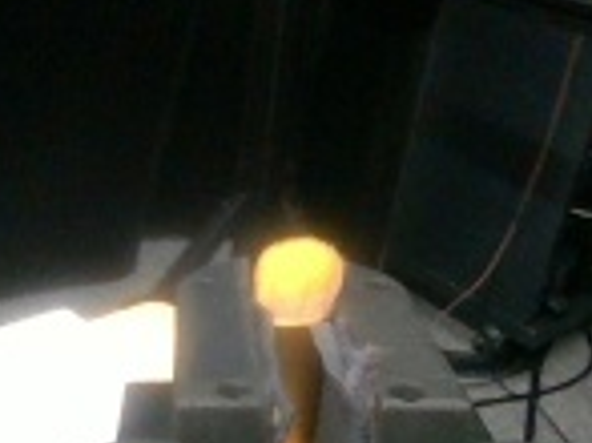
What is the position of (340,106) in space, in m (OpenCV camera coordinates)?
(0.071, -0.195, 1.553)

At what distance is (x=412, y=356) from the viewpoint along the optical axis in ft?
0.28

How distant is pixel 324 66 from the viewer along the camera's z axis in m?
1.56

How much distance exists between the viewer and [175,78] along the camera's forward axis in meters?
1.52

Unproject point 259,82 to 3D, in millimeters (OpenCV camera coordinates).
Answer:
(-69, -243, 1577)

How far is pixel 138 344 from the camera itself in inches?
27.00

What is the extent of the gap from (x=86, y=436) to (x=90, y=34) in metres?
0.92

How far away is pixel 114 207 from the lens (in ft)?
5.05

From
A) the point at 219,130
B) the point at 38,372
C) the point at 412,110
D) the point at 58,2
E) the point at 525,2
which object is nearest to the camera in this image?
the point at 38,372

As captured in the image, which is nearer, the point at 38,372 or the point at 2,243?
the point at 38,372

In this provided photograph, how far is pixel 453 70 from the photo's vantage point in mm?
1448

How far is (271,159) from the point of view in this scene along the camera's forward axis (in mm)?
1622

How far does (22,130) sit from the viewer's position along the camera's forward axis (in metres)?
1.34

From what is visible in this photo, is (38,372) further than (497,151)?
No

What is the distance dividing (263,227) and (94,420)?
3.668 ft

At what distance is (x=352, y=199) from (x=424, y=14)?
0.36 m

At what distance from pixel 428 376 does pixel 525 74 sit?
146.3 centimetres

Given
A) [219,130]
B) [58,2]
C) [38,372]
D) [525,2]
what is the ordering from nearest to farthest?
[38,372]
[525,2]
[58,2]
[219,130]

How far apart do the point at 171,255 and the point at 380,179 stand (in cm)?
44.8

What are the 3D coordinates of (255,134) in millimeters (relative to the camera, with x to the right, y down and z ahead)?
(-78, -155, 1619)

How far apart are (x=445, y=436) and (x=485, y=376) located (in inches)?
67.43

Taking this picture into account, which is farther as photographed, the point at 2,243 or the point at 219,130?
the point at 219,130

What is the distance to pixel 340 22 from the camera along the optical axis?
150.5 cm
